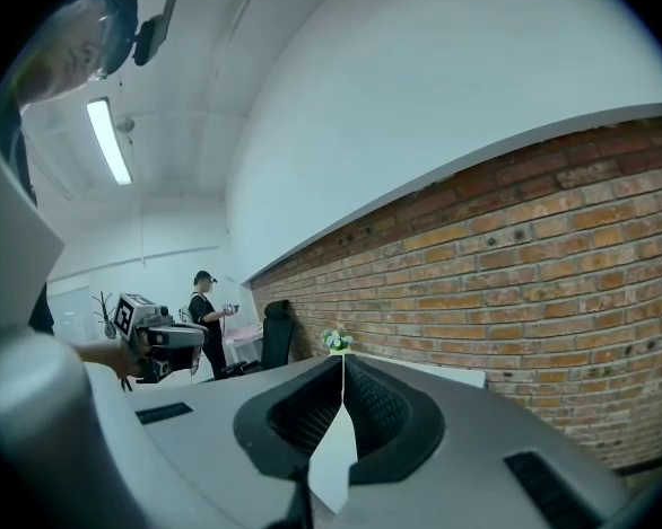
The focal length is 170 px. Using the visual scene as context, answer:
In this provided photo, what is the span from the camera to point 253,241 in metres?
1.630

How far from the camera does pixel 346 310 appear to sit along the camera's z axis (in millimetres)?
952

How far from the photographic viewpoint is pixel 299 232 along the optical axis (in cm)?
93.2

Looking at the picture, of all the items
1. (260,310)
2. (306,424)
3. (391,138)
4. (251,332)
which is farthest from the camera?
(260,310)

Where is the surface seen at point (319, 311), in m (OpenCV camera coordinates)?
(-0.086, 0.332, 1.173)

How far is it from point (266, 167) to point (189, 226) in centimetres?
212.2

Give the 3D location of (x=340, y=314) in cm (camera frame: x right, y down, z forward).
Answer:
(5.5, 29.7, 99.5)

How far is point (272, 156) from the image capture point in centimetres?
109.8

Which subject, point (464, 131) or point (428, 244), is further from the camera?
point (428, 244)

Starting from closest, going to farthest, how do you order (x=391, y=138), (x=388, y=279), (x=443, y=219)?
(x=391, y=138) < (x=443, y=219) < (x=388, y=279)

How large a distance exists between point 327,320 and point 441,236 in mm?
867

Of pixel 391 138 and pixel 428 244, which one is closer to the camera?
pixel 391 138

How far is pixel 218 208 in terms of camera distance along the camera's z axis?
2.688 m

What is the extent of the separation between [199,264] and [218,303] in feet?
2.235

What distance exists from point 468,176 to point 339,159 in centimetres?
47.5

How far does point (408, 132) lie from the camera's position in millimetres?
409

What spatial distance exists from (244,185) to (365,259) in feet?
5.468

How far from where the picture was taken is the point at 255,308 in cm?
264.0

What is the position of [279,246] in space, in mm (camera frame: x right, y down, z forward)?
(-354, -125, 1162)

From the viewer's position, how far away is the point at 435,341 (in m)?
0.566

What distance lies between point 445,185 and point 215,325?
2395 mm

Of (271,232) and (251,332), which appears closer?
(271,232)

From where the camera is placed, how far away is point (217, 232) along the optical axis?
259.7 centimetres
